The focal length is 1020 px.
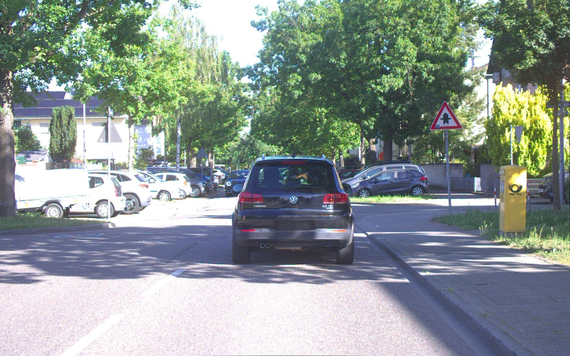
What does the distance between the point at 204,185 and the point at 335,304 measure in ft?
166

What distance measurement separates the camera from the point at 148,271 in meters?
14.3

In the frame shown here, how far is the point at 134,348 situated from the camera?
830 centimetres

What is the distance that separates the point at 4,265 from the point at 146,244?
3.86 meters

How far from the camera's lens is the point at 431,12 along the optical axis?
50.6 meters

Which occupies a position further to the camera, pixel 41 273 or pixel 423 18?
pixel 423 18

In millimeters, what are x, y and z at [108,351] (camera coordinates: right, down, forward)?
(-1387, 1403, 8086)

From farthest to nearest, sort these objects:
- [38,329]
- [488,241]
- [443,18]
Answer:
[443,18] > [488,241] > [38,329]

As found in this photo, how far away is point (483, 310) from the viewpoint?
974 cm

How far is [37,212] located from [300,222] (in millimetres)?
17234

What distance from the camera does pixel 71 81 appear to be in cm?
2698

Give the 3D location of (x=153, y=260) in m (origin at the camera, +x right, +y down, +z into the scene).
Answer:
(-2.04, 1.35, 15.96)

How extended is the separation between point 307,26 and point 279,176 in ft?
138

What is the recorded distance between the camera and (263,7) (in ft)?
190

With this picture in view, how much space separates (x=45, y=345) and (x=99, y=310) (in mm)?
1921

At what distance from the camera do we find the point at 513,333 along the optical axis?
8.35 meters

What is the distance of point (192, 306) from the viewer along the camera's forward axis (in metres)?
10.7

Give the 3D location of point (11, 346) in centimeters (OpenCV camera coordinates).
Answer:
(-223, 140, 836)

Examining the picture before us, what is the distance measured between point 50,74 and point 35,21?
1.81 meters

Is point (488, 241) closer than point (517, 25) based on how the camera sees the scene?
Yes

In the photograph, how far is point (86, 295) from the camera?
11.8m

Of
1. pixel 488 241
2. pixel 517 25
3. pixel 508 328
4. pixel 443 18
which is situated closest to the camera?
pixel 508 328

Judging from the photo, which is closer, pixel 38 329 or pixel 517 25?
pixel 38 329
